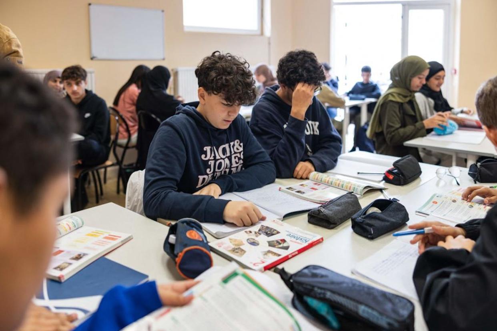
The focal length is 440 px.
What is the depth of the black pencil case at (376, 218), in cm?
135.7
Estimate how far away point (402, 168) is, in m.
1.90
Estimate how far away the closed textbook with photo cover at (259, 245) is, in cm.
123.2
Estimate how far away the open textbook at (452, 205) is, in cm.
154.7
